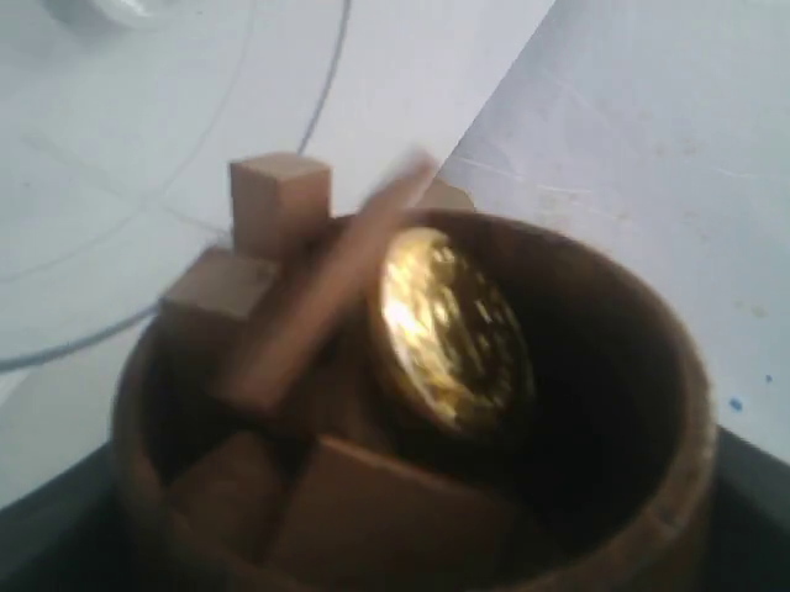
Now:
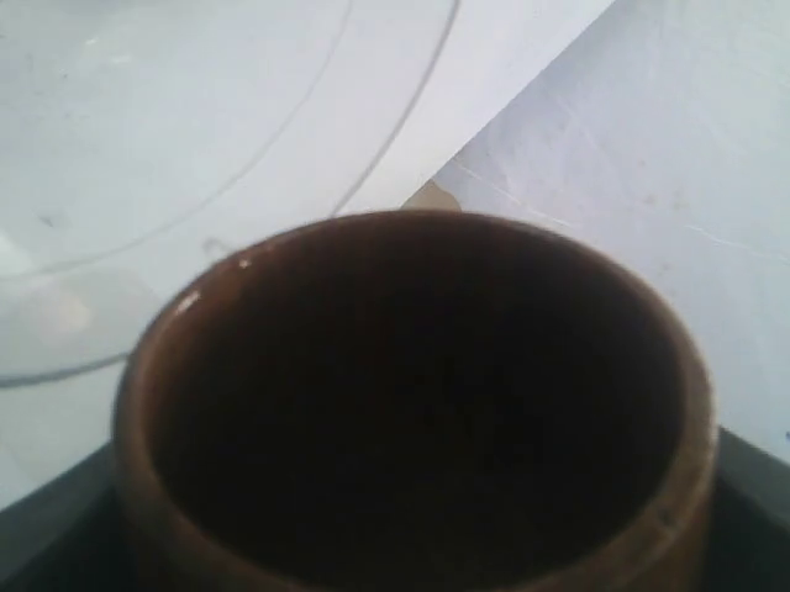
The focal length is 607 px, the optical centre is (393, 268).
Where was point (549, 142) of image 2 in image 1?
[546, 116]
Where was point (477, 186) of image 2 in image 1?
[482, 175]
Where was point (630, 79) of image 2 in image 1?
[613, 37]
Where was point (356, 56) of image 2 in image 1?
[327, 65]
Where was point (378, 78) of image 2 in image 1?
[355, 83]
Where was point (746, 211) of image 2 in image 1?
[760, 141]
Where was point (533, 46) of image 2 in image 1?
[507, 24]
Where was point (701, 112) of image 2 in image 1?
[693, 54]
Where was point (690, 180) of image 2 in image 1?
[696, 123]
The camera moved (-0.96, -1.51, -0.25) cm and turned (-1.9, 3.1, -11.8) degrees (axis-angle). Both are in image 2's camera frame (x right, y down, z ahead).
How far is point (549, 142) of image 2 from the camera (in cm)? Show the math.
Match in image 1: (546, 116)
Lens distortion: small
Without the rotation = (546, 116) rotated by (1.9, -3.1, 11.8) degrees = (542, 128)
Shift in y = 128 − 142 = -14 px
Pixels from centre = 128 − 268 = -140 px
Depth = (focal length × move down − pixels from centre × move ahead) / shift = (607 × (-1.51) − (-140) × (-0.25)) / (-14) = (-916.57 − 35) / (-14) = -951.57 / (-14) = 68.0 cm
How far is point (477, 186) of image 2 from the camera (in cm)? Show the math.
Match in image 1: (482, 175)
Lens distortion: small
Without the rotation = (482, 175) rotated by (1.9, -3.1, 11.8) degrees = (468, 172)
Shift in y = 172 − 186 = -14 px
Pixels from centre = 172 − 268 = -96 px
Depth = (focal length × move down − pixels from centre × move ahead) / shift = (607 × (-1.51) − (-96) × (-0.25)) / (-14) = (-916.57 − 24) / (-14) = -940.57 / (-14) = 67.2 cm
